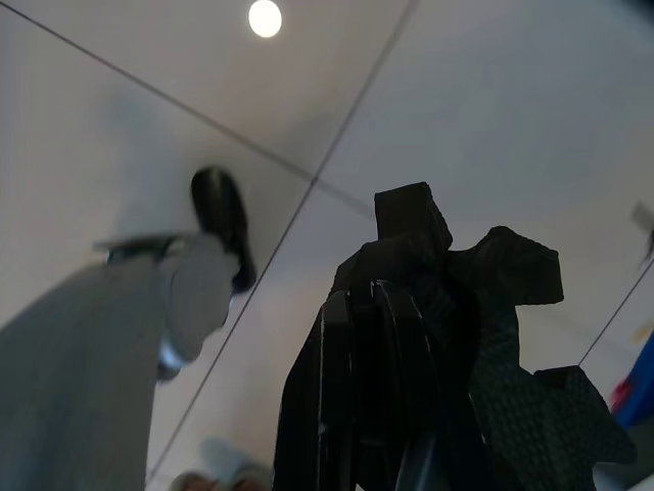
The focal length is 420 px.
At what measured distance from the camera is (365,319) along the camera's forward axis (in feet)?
0.308

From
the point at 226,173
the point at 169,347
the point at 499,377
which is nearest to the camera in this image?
the point at 499,377

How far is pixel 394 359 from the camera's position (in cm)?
7.8

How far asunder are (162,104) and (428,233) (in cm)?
56.3

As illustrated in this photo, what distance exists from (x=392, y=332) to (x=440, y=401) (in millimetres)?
16

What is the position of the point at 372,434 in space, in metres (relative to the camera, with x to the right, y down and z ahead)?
(0.009, 0.038, 0.081)

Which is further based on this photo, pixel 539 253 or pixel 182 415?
pixel 182 415

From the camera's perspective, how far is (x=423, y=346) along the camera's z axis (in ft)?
0.258

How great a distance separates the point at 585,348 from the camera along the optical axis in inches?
29.01

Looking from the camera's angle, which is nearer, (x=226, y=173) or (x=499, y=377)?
(x=499, y=377)

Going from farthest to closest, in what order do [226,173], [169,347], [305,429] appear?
1. [226,173]
2. [169,347]
3. [305,429]

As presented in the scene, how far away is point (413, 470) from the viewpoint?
0.216 feet

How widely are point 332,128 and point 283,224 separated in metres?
0.165

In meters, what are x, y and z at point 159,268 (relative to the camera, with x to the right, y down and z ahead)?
(-0.117, 0.020, 0.291)

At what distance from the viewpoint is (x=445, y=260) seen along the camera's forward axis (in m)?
0.150

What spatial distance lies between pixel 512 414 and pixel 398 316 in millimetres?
50

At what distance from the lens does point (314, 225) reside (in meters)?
0.655

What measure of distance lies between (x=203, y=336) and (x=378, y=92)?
0.451 metres

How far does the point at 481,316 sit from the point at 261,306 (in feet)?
1.829

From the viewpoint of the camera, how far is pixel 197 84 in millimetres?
601

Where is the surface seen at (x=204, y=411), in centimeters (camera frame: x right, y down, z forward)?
(-20.0, 28.3, 67.9)

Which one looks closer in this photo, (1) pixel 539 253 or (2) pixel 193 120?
(1) pixel 539 253

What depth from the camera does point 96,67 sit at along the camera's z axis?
0.586m
